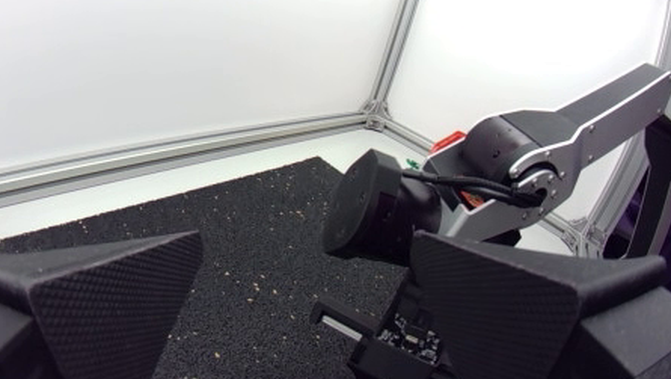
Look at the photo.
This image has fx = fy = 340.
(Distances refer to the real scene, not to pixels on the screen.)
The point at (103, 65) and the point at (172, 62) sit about 0.118 meters from each other.
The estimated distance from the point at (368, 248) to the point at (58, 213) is 0.411 meters.
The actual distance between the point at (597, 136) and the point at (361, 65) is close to 0.750 meters.
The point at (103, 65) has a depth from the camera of 0.376 meters.
